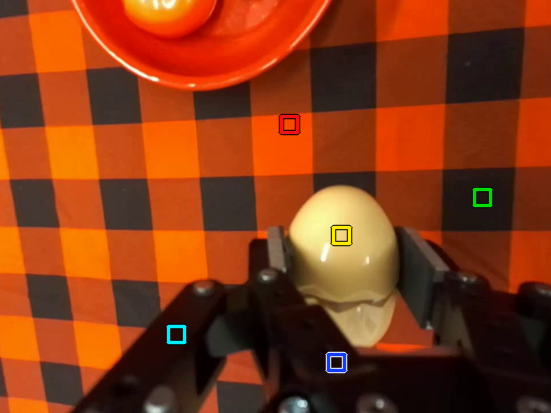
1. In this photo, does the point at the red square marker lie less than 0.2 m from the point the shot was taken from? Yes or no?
no
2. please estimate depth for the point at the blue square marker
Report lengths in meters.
0.086 m
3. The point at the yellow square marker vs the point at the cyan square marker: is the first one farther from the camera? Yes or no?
yes
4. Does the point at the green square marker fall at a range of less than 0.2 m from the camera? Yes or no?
no
